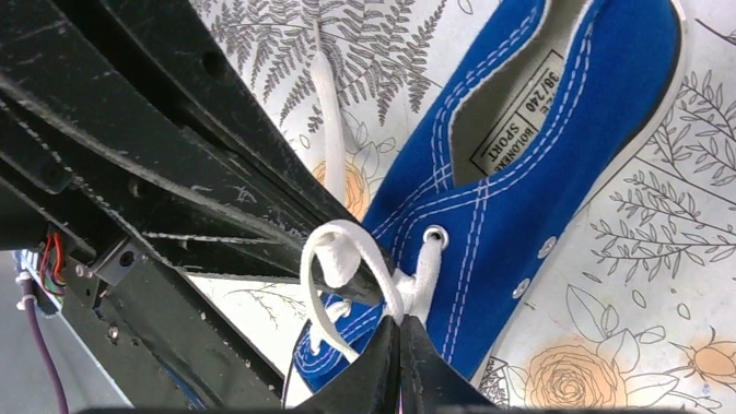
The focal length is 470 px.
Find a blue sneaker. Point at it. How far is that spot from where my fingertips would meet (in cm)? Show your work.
Where the fingertips would meet: at (401, 325), depth ~ 14.9 cm
Blue sneaker: at (555, 98), depth ~ 12.6 cm
Ahead = object depth - fingertip depth = 12.6 - 14.9 = -2.3 cm
Right of the fingertips ~ 4.1 cm
Down from the fingertips ~ -6.3 cm
Distance = sqrt(ahead**2 + right**2 + down**2) = sqrt((-2.3)**2 + 4.1**2 + (-6.3)**2) = 7.9 cm
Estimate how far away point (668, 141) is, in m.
0.17
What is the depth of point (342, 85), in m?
0.24
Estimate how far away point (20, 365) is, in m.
0.48
